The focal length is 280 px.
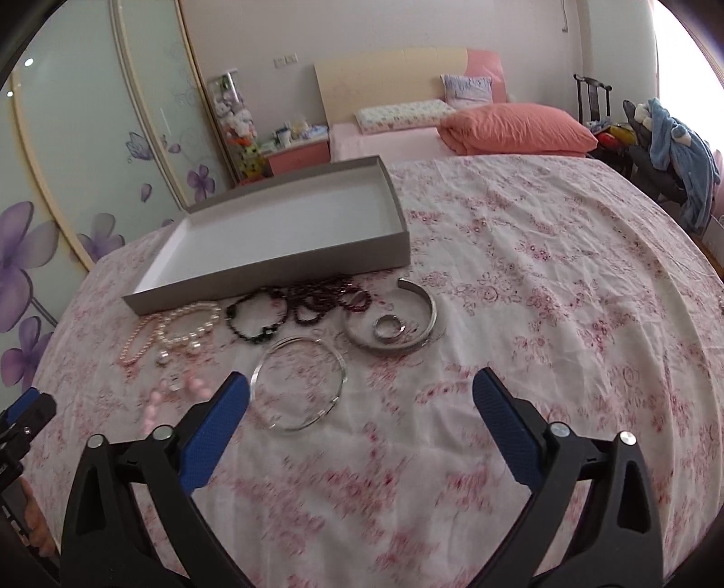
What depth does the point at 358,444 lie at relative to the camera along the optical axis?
0.139m

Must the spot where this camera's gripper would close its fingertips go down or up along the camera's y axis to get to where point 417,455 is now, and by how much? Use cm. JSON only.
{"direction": "down", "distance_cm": 4.9}

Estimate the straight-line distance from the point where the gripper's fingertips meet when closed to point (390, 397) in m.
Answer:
0.040

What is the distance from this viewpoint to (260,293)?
0.241 metres

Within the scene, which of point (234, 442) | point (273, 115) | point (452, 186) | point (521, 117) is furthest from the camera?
point (273, 115)

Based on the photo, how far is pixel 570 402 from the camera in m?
0.124

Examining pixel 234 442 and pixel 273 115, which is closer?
pixel 234 442

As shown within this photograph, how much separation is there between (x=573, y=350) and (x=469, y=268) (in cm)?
10.7

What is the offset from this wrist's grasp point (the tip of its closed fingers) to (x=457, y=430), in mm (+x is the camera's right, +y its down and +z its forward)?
(51, 38, 4)

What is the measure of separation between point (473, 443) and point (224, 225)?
388 millimetres

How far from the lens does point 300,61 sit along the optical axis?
1.477m

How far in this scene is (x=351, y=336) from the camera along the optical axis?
0.189 m

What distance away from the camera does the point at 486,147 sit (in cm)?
91.4

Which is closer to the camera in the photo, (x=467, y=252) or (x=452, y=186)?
(x=467, y=252)

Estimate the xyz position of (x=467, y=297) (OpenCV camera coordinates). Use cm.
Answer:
(7.9, 0.3, 19.7)

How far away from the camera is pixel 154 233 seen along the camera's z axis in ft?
1.429

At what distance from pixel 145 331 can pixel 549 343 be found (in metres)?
0.372

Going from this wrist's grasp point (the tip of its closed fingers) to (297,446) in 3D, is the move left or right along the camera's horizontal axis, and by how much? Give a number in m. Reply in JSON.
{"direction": "left", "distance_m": 0.038}

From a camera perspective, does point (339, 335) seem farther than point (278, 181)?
No

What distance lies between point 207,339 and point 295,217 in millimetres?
181

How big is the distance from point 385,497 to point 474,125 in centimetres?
117.8

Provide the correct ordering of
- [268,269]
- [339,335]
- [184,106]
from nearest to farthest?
[339,335] < [268,269] < [184,106]

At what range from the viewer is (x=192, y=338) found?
0.212 metres

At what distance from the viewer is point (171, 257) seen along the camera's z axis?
333 millimetres

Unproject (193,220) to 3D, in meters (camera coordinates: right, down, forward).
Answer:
(-0.270, -0.117, 0.382)

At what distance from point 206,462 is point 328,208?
30.2 centimetres

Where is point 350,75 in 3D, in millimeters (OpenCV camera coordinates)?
(-79, -1567, 1552)
